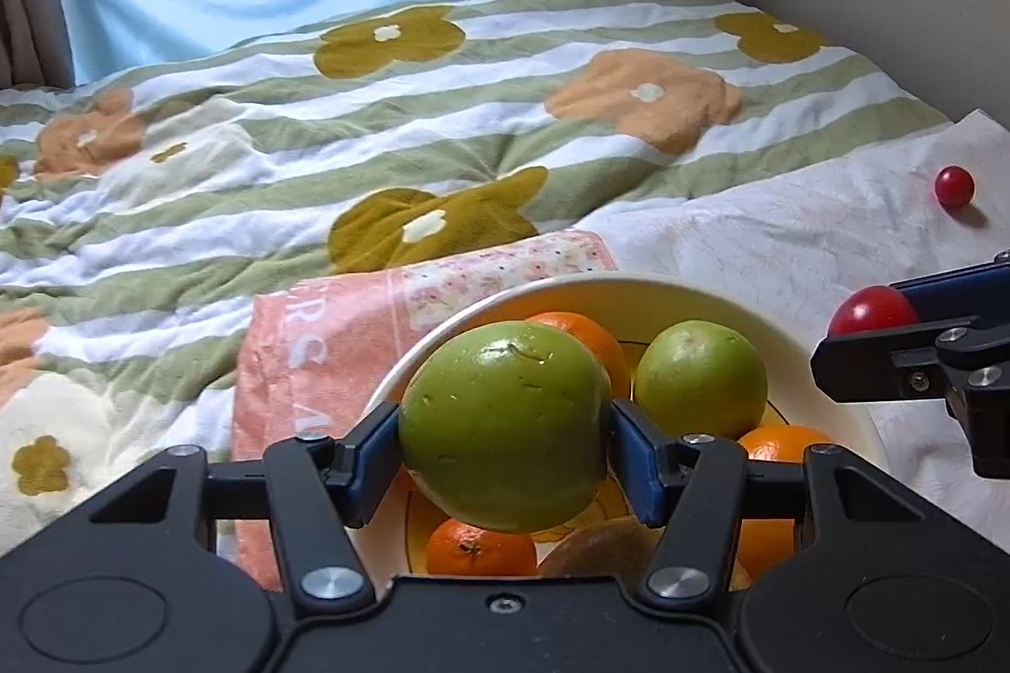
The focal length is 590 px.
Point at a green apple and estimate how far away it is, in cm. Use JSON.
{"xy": [502, 431], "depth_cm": 12.1}
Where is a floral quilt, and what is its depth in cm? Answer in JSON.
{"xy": [82, 247], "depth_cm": 65.6}
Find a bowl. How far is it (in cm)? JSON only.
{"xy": [633, 306], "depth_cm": 24.9}
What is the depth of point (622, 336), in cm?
25.1
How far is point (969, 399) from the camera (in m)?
0.079
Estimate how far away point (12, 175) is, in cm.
74.9
